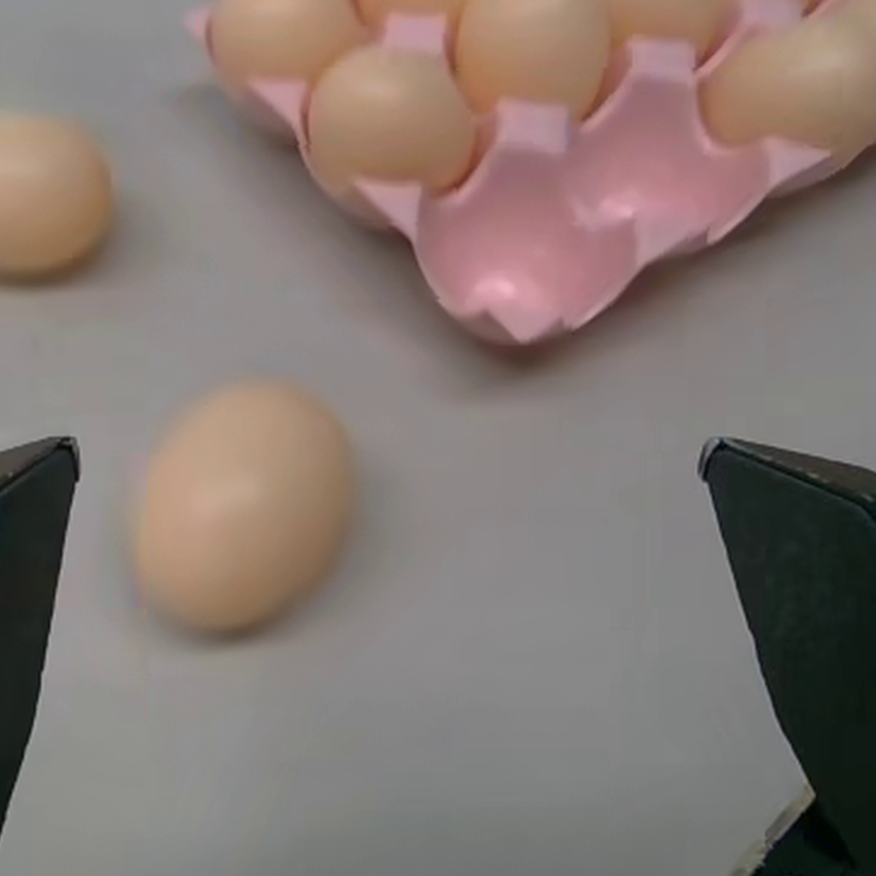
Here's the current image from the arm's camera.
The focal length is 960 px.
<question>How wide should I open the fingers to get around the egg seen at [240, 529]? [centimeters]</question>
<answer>3.8cm.</answer>
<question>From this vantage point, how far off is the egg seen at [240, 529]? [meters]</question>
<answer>0.160m.</answer>
